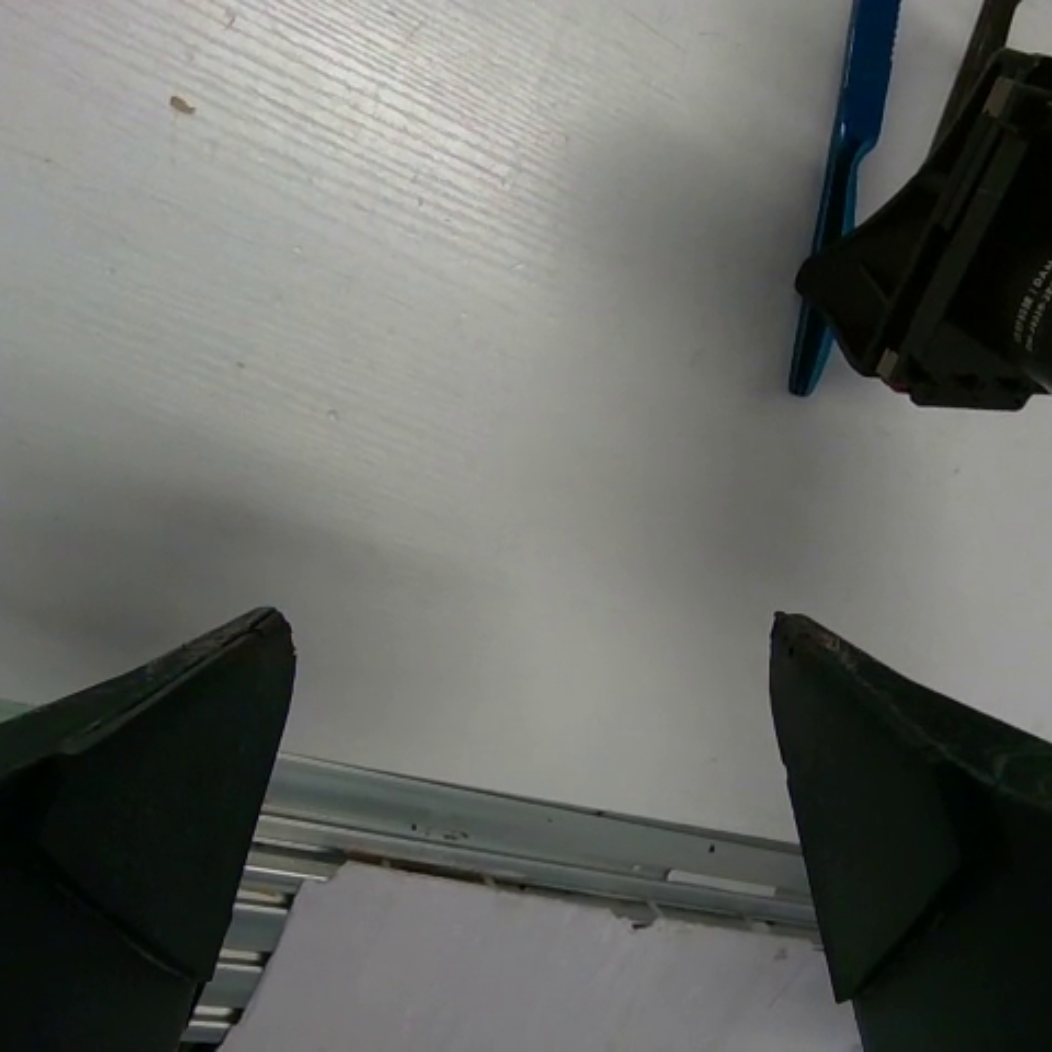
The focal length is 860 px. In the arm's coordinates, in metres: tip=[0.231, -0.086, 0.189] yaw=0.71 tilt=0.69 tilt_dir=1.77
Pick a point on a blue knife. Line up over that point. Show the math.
Blue knife: pixel (860, 119)
Going straight down, the gripper lands at: (357, 444)
Error right in the image ≈ 0.198 m
Error up in the image ≈ 0.117 m
Image right, in the arm's axes = (cos(yaw), sin(yaw)) = (cos(0.71), sin(0.71)) = (0.758, 0.652)
Image up, in the arm's axes = (-sin(yaw), cos(yaw)) = (-0.652, 0.758)
Move = error right × image right + error up × image up = 0.198 × (0.758, 0.652) + 0.117 × (-0.652, 0.758) = (0.074, 0.218) m
New position = tip + move = (0.231, -0.086) + (0.074, 0.218) = (0.305, 0.132) m
Length of the move = √(0.074² + 0.218²) = 0.230 m
Lined up to begin with (within 0.02 m)? 0.230 ≥ 0.02, so no
